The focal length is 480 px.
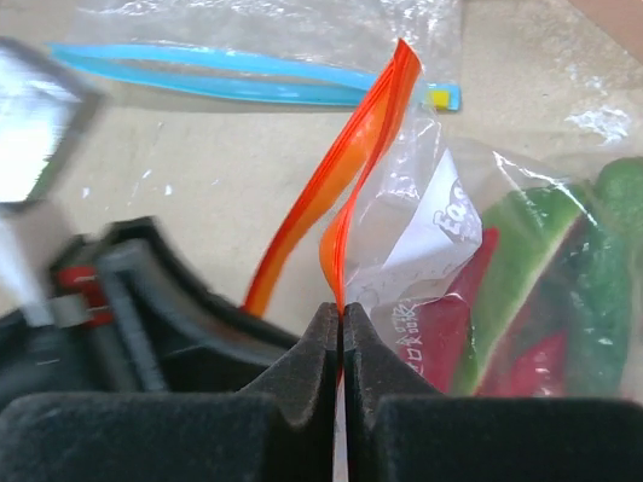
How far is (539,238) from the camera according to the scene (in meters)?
0.236

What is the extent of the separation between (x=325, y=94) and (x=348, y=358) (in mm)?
237

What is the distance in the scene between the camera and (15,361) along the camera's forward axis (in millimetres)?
151

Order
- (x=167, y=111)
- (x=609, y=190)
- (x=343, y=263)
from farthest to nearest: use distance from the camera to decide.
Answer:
(x=167, y=111)
(x=609, y=190)
(x=343, y=263)

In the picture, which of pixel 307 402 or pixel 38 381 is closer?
pixel 307 402

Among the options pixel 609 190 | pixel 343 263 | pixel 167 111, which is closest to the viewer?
pixel 343 263

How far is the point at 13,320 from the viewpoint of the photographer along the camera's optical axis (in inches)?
6.22

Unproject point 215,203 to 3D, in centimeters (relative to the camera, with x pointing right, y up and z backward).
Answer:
(-7.2, 2.5, -33.0)

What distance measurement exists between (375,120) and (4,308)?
36.3cm

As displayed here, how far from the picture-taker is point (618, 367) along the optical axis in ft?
0.754

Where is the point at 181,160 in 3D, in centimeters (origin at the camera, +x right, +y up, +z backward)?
(-9.7, 5.6, -34.0)

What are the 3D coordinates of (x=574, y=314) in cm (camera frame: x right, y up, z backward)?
(12.9, -3.7, -23.2)

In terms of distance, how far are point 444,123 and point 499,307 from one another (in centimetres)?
11.8

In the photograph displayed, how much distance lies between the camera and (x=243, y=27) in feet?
1.086

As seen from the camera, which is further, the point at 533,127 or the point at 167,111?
the point at 167,111

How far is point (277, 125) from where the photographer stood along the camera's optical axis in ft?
1.049

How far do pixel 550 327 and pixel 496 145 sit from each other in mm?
110

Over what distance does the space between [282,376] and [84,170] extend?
33.4 cm

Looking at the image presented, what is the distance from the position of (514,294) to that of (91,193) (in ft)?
0.996

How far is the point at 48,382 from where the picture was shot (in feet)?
0.489

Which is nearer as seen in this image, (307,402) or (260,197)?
(307,402)

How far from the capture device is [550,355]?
0.233m

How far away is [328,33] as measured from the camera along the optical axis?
313 mm
